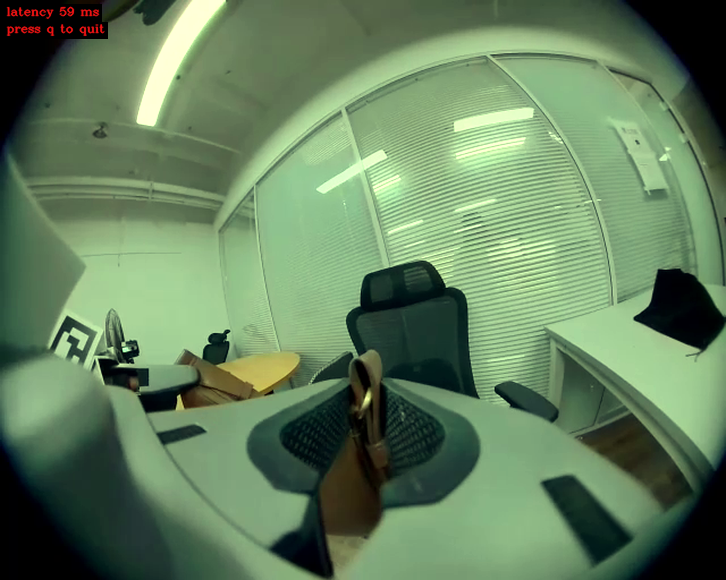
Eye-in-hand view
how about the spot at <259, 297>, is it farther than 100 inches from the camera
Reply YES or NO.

NO.

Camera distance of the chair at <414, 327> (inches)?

27.6

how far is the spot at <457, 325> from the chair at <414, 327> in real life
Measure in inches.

7.2

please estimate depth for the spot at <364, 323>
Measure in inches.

29.6

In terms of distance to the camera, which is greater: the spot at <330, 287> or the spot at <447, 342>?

spot at <330, 287>

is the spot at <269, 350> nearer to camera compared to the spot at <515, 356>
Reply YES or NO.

NO.

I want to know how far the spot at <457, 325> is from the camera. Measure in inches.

26.0

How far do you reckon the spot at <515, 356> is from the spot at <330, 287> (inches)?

40.9

